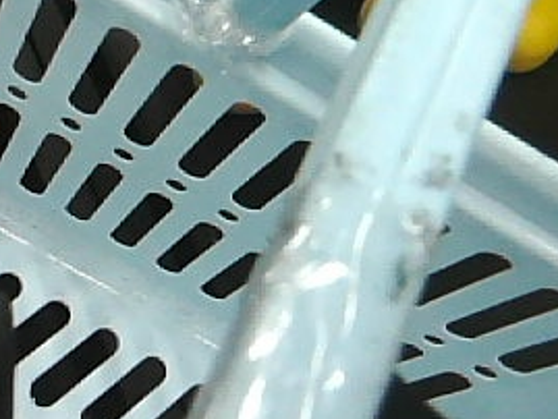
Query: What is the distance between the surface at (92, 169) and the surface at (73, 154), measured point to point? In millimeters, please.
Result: 7
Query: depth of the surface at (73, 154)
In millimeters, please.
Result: 298
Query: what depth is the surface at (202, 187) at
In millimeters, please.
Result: 292
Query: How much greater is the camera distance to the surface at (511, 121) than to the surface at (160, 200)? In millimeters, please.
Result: 478
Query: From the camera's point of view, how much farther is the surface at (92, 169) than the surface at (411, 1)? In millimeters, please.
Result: 192
